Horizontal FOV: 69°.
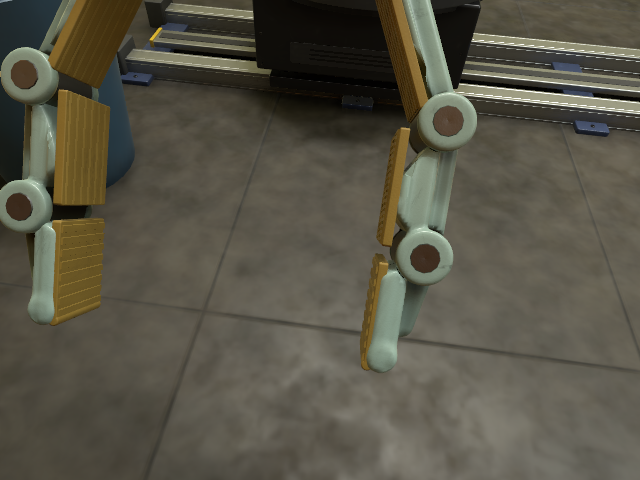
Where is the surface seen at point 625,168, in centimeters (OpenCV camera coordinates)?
(53.8, -12.6, 81.9)

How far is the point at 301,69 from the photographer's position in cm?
83.5

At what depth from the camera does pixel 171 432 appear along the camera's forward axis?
0.496 meters

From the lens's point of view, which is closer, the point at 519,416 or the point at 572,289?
the point at 519,416

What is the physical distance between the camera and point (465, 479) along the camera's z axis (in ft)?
1.566

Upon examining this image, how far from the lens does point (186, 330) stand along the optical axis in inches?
22.70

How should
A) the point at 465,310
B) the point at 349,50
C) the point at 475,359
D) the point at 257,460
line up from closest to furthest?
the point at 257,460 → the point at 475,359 → the point at 465,310 → the point at 349,50

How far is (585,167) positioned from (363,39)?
44.7 centimetres

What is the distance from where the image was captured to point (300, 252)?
665mm

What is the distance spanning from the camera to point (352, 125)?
0.871m

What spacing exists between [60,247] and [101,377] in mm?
412

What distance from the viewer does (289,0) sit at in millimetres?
747

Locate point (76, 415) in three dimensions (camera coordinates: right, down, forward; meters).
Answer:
(-0.264, 0.190, 0.504)

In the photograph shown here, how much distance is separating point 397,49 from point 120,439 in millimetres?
485

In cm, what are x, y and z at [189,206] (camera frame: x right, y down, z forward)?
(-20.1, -5.2, 71.7)

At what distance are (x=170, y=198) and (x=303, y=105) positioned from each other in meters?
0.336

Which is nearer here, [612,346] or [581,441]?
[581,441]

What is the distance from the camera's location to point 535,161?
82.2 centimetres

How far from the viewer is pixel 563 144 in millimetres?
858

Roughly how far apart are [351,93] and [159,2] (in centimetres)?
51.9

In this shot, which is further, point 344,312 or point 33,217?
point 344,312

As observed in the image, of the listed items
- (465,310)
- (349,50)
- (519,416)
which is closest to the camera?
(519,416)

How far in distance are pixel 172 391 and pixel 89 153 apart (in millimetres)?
397
